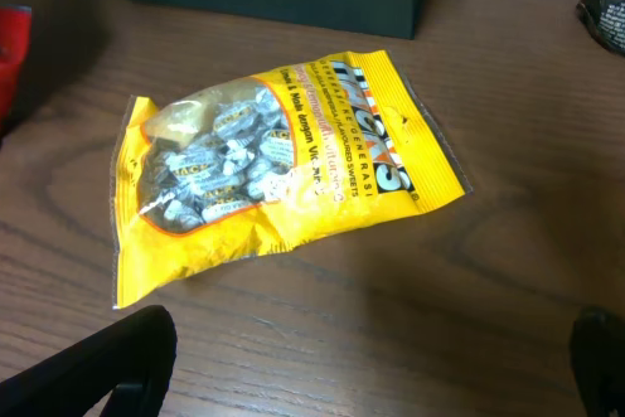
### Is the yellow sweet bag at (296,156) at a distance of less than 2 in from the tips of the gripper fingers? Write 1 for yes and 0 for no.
0

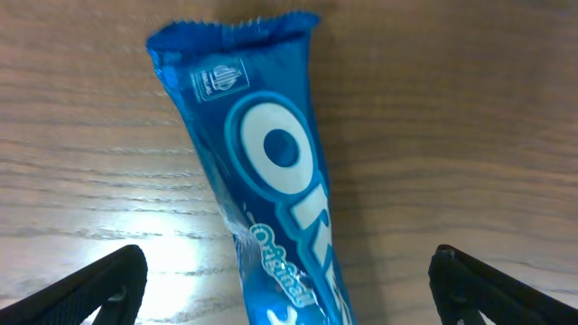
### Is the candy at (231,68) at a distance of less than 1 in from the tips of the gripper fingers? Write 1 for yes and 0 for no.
0

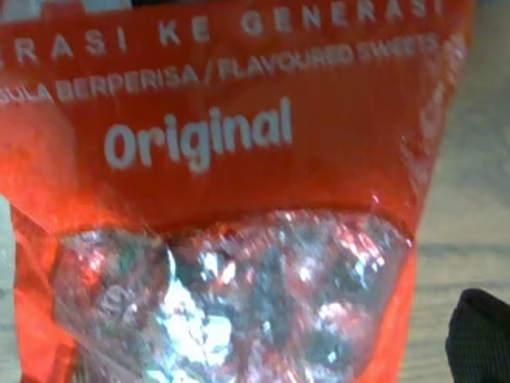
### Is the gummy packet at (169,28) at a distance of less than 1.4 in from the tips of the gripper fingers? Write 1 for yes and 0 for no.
0

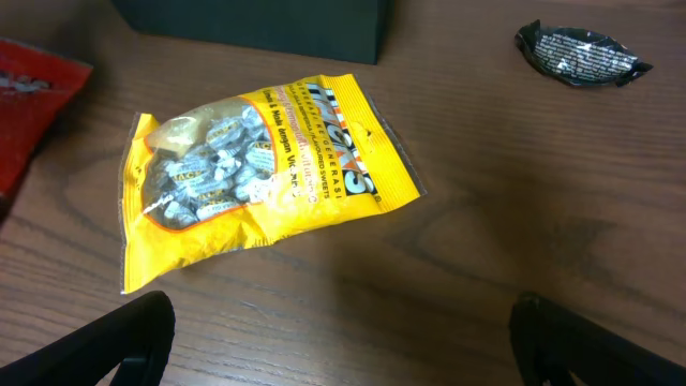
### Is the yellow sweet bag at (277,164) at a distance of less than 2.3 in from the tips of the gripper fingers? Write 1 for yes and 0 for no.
0

